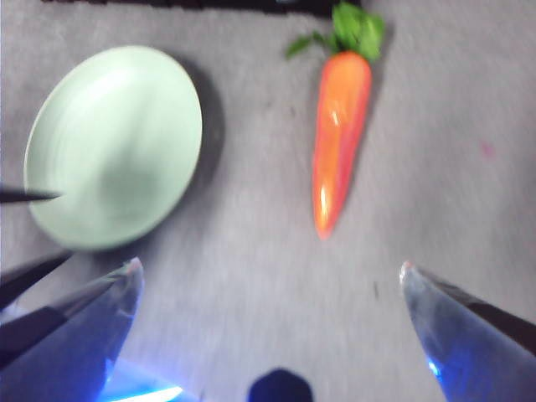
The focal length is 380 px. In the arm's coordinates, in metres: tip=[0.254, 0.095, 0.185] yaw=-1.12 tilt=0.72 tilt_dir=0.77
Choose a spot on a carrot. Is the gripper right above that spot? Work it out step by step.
Carrot: at (354, 42)
Spot straight below the gripper: (331, 298)
Offset right in the image ≈ 0.030 m
Offset up in the image ≈ 0.200 m
Image right, in the arm's axes = (cos(yaw), sin(yaw)) = (cos(-1.12), sin(-1.12)) = (0.436, -0.900)
Image up, in the arm's axes = (-sin(yaw), cos(yaw)) = (0.900, 0.436)
Move = offset right × image right + offset up × image up = 0.030 × (0.436, -0.900) + 0.200 × (0.900, 0.436) = (0.193, 0.060) m
New position = tip + move = (0.254, 0.095) + (0.193, 0.060) = (0.447, 0.155) m
Length of the move = √(0.193² + 0.060²) = 0.202 m
Lined up (within 0.02 m)? 0.202 ≥ 0.02, so no
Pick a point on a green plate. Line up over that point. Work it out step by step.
Green plate: at (114, 142)
Spot straight below the gripper: (331, 298)
Offset right in the image ≈ -0.215 m
Offset up in the image ≈ 0.154 m
Image right, in the arm's axes = (cos(yaw), sin(yaw)) = (cos(-1.12), sin(-1.12)) = (0.436, -0.900)
Image up, in the arm's axes = (-sin(yaw), cos(yaw)) = (0.900, 0.436)
Move = offset right × image right + offset up × image up = -0.215 × (0.436, -0.900) + 0.154 × (0.900, 0.436) = (0.045, 0.261) m
New position = tip + move = (0.254, 0.095) + (0.045, 0.261) = (0.299, 0.356) m
Length of the move = √(0.045² + 0.261²) = 0.265 m
Lined up already (within 0.02 m)? 0.265 ≥ 0.02, so no
